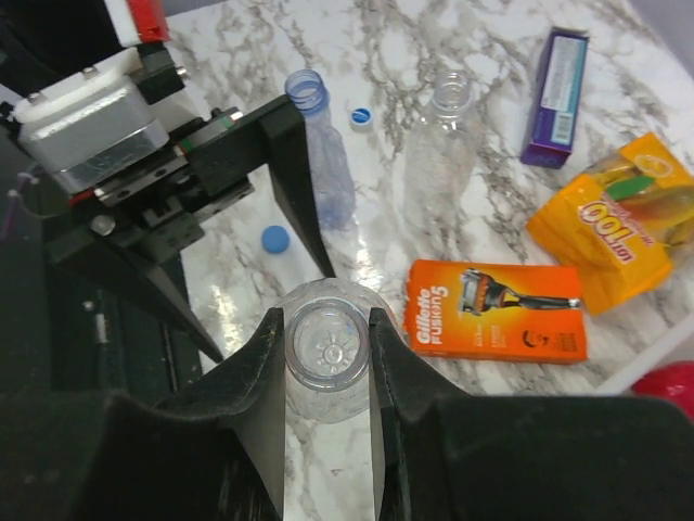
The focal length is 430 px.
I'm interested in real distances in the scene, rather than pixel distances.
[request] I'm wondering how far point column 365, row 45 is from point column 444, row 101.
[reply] The distance is about 13.7 in.
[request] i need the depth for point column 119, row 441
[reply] That's 1.5 in.
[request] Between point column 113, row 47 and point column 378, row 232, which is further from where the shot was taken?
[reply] Point column 378, row 232, it's more distant.
